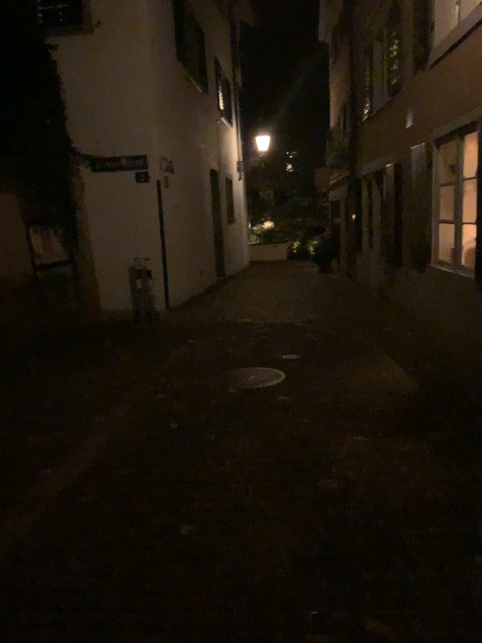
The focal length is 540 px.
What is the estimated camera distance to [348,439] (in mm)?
3623

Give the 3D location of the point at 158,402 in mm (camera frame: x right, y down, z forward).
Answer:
(-712, 761, 4664)

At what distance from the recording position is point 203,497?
3.03 meters

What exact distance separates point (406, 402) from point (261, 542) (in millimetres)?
2118

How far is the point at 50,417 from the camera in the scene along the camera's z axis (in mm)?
4398

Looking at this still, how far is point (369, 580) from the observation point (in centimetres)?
223

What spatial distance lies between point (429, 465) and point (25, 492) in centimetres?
243

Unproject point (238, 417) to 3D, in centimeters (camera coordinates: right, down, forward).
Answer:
(-1, 81, 421)

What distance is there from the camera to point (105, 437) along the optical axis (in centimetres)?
396

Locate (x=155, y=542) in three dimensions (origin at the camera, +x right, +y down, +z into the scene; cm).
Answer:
(-42, 113, 264)

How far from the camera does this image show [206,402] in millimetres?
4602

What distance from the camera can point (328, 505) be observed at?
2.85m

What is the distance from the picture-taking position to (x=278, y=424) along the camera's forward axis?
4.00m

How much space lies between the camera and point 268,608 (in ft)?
6.95
